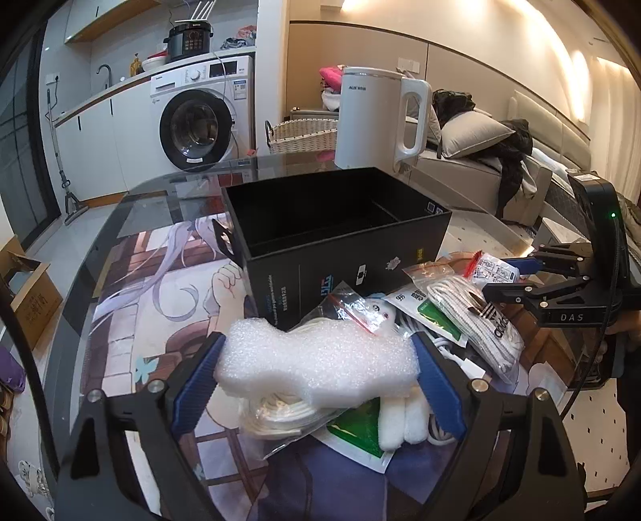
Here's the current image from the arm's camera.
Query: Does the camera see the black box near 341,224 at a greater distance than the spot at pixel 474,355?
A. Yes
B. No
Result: A. Yes
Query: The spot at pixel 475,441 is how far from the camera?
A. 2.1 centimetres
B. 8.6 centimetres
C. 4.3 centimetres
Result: C. 4.3 centimetres
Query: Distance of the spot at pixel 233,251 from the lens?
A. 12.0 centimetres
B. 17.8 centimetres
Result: B. 17.8 centimetres
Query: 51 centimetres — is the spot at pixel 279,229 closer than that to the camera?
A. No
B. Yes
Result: B. Yes
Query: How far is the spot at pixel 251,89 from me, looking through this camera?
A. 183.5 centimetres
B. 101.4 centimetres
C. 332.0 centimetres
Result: B. 101.4 centimetres
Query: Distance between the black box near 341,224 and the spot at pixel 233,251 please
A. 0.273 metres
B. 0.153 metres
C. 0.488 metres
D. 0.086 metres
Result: B. 0.153 metres
